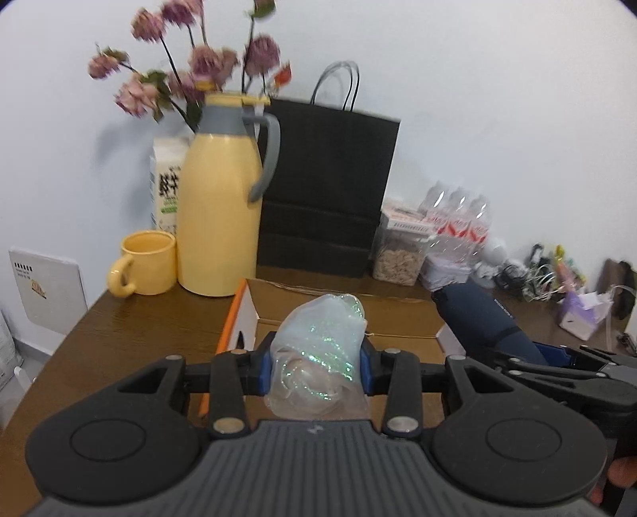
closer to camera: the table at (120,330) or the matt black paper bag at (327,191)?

The table.

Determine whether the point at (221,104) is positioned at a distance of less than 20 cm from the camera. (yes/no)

No.

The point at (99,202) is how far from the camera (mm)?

625 mm.

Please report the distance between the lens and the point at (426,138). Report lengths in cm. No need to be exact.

60 cm.

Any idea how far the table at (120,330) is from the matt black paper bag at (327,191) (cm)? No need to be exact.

42 cm.

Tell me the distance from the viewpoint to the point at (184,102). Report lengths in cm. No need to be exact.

45 cm.

